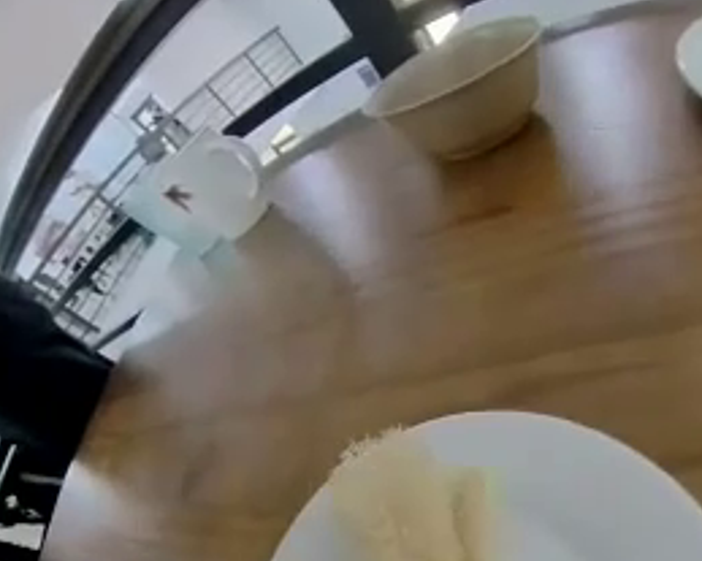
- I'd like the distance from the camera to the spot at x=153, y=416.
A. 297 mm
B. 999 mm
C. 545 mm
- A. 297 mm
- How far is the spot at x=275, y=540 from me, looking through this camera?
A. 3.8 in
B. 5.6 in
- B. 5.6 in
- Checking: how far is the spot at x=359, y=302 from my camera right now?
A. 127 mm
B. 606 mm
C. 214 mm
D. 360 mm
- C. 214 mm
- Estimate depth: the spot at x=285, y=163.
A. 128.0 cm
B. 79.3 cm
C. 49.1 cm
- C. 49.1 cm
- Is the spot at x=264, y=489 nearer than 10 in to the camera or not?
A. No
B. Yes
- B. Yes
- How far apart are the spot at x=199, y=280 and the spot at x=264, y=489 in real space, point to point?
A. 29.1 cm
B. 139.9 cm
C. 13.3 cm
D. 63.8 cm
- A. 29.1 cm
